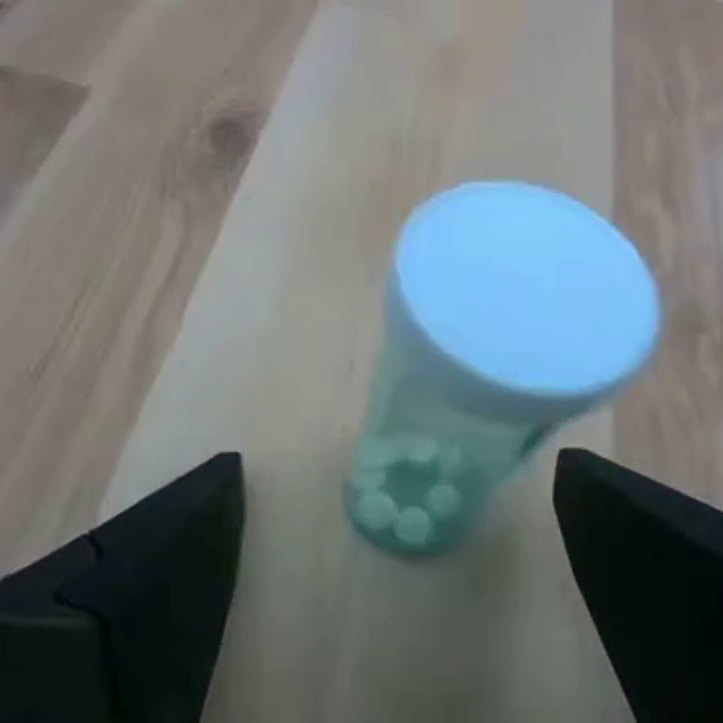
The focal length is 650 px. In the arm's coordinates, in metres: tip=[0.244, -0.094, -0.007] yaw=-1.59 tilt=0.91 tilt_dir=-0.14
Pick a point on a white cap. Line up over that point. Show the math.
White cap: pixel (525, 310)
Going straight down, the gripper lands at: (398, 480)
Offset right in the image: about -0.001 m
Offset up in the image: about -0.005 m, ignoring height (the point only appears above the landing spot because of the viewpoint)
Image right, in the arm's axes = (cos(yaw), sin(yaw)) = (cos(-1.59), sin(-1.59)) = (-0.019, -1.000)
Image up, in the arm's axes = (-sin(yaw), cos(yaw)) = (1.000, -0.019)
Move = offset right * image right + offset up * image up = -0.001 * (-0.019, -1.000) + (-0.005) * (1.000, -0.019) = (-0.005, 0.001) m
Goal = tip + move = (0.244, -0.094) + (-0.005, 0.001) = (0.239, -0.093) m
Length of the move = sqrt((-0.005)^2 + 0.001^2) = 0.005 m
Already lined up (within 0.02 m)? 0.005 < 0.02, so yes
